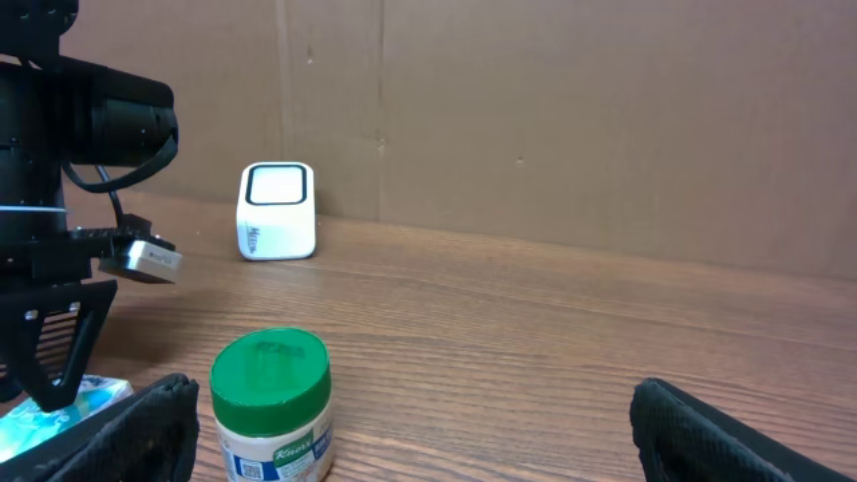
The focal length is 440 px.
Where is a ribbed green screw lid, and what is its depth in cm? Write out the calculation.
Pixel: (272, 366)
Edges: (212, 388), (329, 376)
Size in the image = √((329 - 212)² + (388 - 376)²) = 118 px
Physical size ≈ 6.1 cm
Depth = focal length · physical size / size in the image = 440 · 6.1 / 118 = 22.7 cm
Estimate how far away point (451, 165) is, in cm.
60.7
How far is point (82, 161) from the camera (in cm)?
29.8
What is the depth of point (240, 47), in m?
0.60
